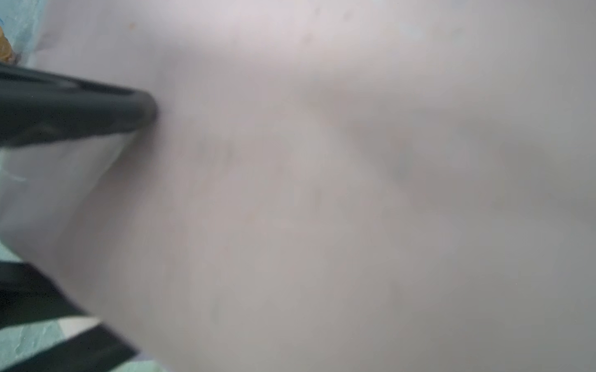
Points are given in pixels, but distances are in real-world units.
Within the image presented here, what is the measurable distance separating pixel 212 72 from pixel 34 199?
0.206ft

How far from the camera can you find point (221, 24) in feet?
0.163

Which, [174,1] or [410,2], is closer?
[410,2]

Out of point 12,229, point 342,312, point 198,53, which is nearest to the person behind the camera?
point 342,312

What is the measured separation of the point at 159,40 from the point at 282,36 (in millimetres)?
32

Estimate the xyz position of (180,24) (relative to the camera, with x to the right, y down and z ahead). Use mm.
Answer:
(-24, -31, 55)

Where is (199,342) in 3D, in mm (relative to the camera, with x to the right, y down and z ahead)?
(-15, 22, 42)

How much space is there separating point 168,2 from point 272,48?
1.27 inches

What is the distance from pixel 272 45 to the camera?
4.4 centimetres

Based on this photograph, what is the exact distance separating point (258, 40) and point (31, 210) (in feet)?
0.243

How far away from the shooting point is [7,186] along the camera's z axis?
3.13 inches

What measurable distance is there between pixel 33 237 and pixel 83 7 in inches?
2.41

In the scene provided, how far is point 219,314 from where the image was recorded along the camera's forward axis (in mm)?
41

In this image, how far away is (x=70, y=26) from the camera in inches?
3.05

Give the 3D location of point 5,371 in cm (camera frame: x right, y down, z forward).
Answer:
(-5.7, 3.4, 5.3)

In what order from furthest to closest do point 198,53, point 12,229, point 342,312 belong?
point 12,229 > point 198,53 > point 342,312

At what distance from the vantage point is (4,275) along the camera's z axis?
75 mm

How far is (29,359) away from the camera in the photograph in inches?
2.17

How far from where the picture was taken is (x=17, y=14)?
0.357 metres

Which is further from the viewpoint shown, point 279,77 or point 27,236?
point 27,236

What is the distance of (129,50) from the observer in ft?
0.208

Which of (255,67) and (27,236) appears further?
(27,236)
